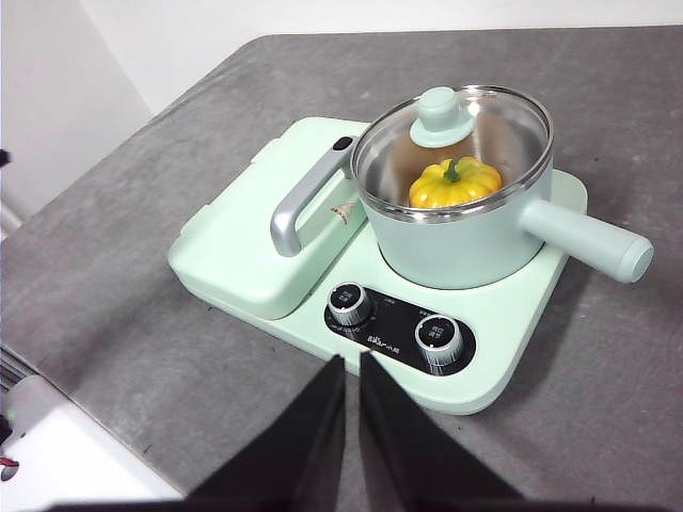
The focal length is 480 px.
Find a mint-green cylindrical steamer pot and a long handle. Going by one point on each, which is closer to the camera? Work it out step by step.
Mint-green cylindrical steamer pot: at (471, 244), depth ≈ 35.4 cm
Long handle: at (620, 253), depth ≈ 29.9 cm
Compare the depths: 29.9 < 35.4
Answer: long handle
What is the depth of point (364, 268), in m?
0.442
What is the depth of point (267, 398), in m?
0.445
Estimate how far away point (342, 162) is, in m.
0.449
